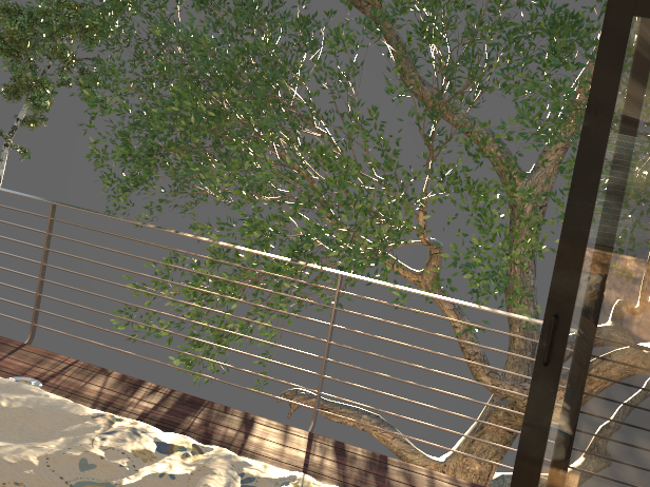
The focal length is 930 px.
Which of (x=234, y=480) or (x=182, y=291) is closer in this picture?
(x=234, y=480)

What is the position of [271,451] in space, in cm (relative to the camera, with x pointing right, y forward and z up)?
(-23, 414, -90)

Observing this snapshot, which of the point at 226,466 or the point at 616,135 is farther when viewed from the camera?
the point at 616,135

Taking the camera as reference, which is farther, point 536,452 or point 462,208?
point 462,208

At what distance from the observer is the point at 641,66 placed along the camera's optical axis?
2887 mm

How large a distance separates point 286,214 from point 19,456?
17.5 ft

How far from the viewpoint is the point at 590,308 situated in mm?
2998

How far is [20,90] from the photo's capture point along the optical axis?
23970 mm

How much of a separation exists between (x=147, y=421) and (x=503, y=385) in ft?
23.6

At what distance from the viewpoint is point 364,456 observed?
4288 millimetres

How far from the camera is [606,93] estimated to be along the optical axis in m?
2.92

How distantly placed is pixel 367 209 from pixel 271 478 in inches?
186

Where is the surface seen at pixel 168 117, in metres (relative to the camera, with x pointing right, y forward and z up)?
(-1.65, 9.80, 1.33)

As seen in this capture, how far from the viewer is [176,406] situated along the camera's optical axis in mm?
4491

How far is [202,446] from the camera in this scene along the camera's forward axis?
2502 millimetres

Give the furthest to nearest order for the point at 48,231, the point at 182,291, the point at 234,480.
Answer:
the point at 182,291 > the point at 48,231 > the point at 234,480

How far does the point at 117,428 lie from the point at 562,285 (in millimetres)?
1455

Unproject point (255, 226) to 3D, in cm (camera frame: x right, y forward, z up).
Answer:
(-55, 748, 14)

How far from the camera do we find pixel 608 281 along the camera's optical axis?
2973 millimetres

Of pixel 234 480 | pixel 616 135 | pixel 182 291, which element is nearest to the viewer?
pixel 234 480

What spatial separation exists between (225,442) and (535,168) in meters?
8.78

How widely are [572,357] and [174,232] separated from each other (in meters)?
2.33

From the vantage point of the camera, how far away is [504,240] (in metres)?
7.44
